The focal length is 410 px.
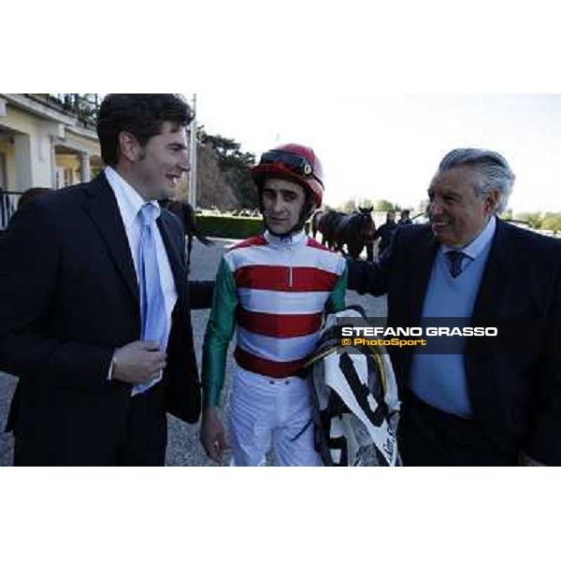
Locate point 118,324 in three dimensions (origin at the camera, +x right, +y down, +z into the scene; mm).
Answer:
(-548, 150, 1397)

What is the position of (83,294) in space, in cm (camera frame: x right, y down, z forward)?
(-63, 5, 132)

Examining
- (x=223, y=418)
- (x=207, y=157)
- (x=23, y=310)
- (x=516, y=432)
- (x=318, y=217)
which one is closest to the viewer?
(x=23, y=310)

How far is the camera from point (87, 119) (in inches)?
437

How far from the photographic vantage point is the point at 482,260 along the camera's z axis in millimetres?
1565

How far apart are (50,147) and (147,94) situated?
10408mm

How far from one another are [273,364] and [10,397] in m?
2.85

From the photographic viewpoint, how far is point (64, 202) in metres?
1.32

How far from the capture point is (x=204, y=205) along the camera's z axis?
37.2m

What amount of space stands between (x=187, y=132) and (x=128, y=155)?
0.30m

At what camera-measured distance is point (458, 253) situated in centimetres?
161

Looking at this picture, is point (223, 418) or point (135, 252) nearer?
point (135, 252)

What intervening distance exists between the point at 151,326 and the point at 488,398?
1.27m

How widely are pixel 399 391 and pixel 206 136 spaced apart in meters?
41.3

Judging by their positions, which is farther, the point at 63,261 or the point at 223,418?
the point at 223,418

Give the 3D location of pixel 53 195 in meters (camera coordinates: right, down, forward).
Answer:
(-0.72, -0.27, 1.31)

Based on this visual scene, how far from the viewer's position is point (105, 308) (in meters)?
1.35

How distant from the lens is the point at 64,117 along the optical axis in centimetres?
898

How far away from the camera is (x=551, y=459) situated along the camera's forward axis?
1531 mm

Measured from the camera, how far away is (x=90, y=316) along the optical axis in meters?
1.35

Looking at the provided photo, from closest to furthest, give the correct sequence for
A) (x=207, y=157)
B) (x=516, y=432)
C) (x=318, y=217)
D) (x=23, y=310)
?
(x=23, y=310)
(x=516, y=432)
(x=318, y=217)
(x=207, y=157)

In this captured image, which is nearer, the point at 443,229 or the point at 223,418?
the point at 443,229

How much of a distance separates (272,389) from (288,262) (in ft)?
1.78
